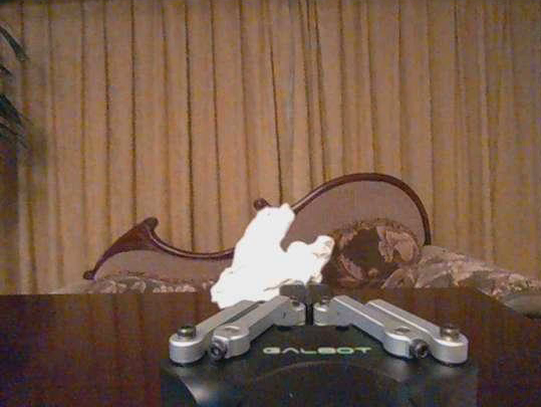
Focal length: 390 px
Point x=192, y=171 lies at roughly 8 feet from the camera.
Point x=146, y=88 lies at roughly 8 feet from the camera.
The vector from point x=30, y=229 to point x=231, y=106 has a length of 5 feet.
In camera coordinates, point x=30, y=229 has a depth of 8 feet.
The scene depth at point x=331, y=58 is 8 feet.
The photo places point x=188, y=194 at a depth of 8 feet.
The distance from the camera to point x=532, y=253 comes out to 8 feet.
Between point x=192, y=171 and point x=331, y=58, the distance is 4 feet.
